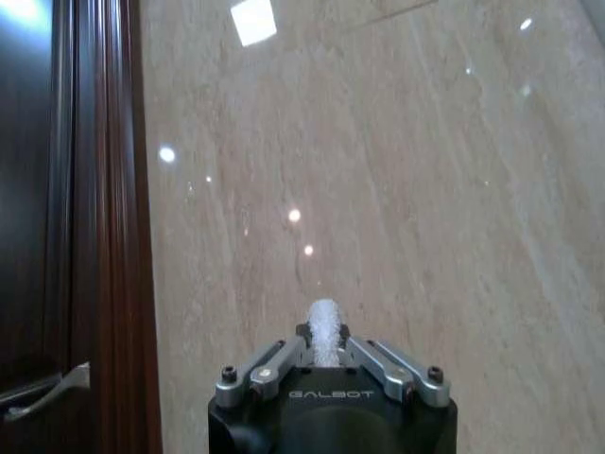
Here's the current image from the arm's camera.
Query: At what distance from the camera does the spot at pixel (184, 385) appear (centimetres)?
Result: Around 28.5 cm.
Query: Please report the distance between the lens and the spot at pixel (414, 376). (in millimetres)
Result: Estimated at 141 mm.
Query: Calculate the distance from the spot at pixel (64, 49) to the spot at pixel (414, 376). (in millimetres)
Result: Just about 700 mm.
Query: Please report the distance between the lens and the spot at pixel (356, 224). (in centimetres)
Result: The camera is 30.1 cm from the spot at pixel (356, 224).
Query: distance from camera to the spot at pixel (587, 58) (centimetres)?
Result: 31.4 cm.
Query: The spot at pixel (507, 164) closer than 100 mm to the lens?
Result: nope
